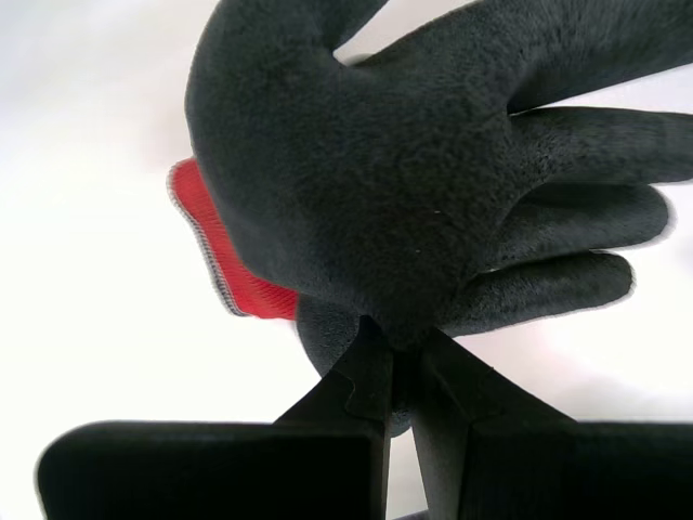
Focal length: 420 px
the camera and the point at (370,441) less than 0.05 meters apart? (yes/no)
yes
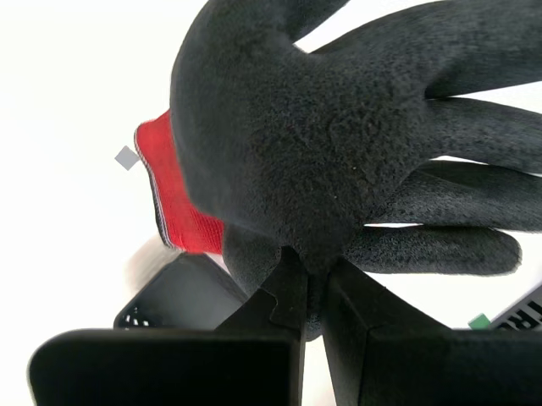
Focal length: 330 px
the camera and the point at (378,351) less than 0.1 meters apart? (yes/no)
yes
